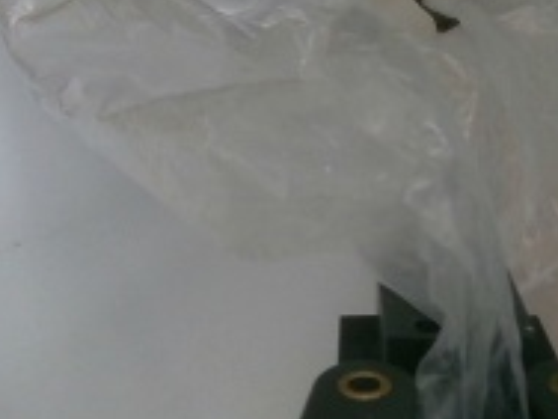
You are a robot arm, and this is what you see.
dist the surface at (96, 254) to the surface at (90, 310): 1.0 inches.
less depth (the surface at (535, 396) vs the surface at (96, 254)): The surface at (535, 396).
camera-to-surface at (48, 209) distance: 10.7 inches.
the surface at (500, 417) vs the surface at (90, 310) closest: The surface at (500, 417).
Euclidean the surface at (500, 417)–the surface at (351, 277): 7.1 inches.
